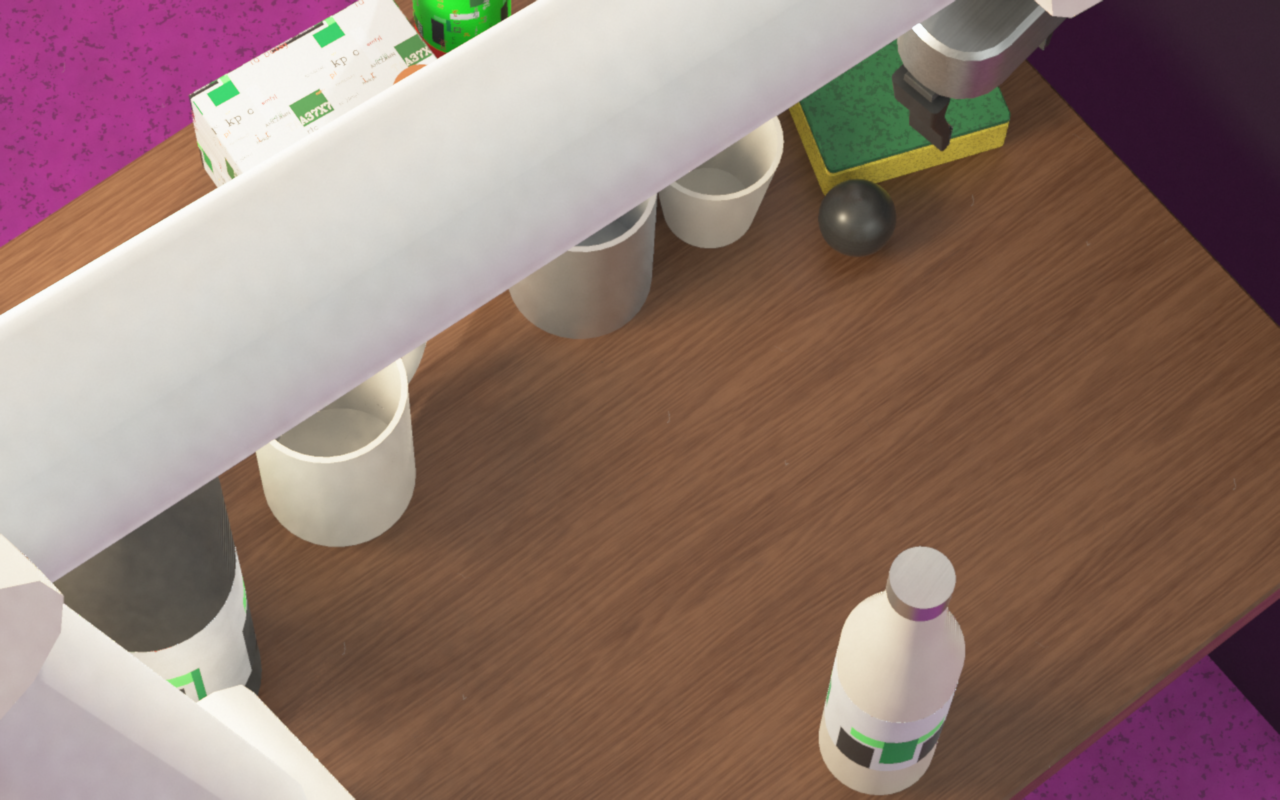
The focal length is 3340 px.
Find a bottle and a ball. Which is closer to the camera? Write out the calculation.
Bottle: at (894, 678), depth ≈ 157.1 cm
Ball: at (857, 217), depth ≈ 180.2 cm
Depths: 157.1 < 180.2
Answer: bottle
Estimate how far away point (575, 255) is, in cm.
172.1
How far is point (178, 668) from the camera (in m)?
1.598
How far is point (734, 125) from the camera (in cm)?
120.0
